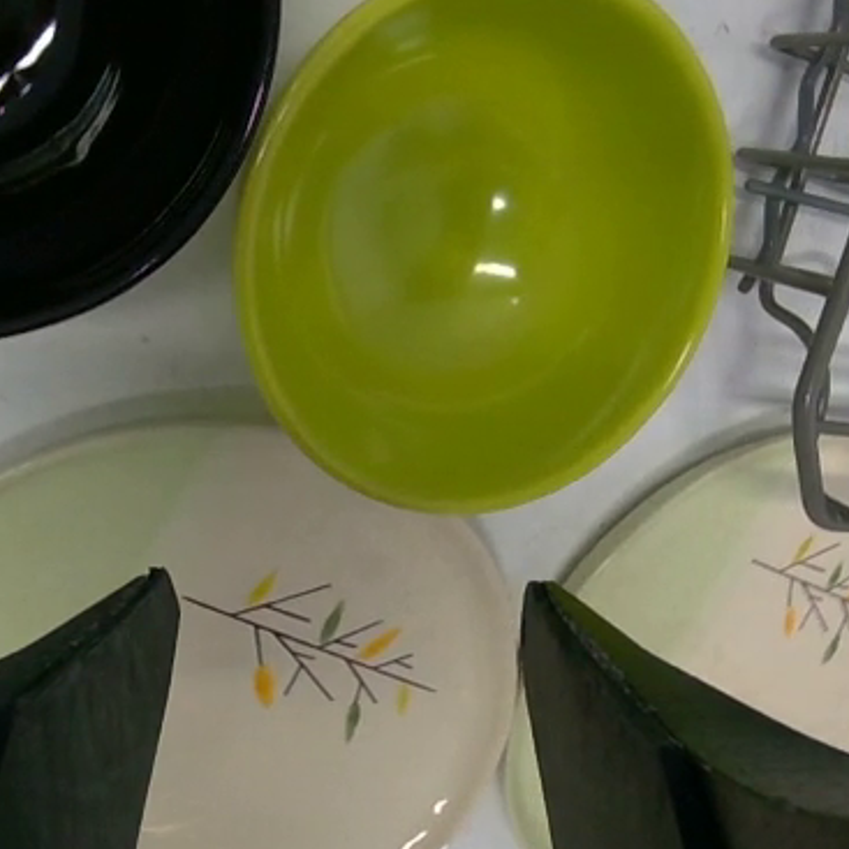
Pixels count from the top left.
Q1. Would you say the bowl located at x=489, y=202 is left or right of the gripper? Tell me briefly.
A1. I'm going with right.

Q2. would 2.8 centimetres of forward travel leave the gripper short of the plate located at x=345, y=676
(Y/N)
A2. Y

Q3. remaining fingertip advance to the bowl located at x=489, y=202 in cm? Tell me briefly.
A3. Roughly 11.2 centimetres.

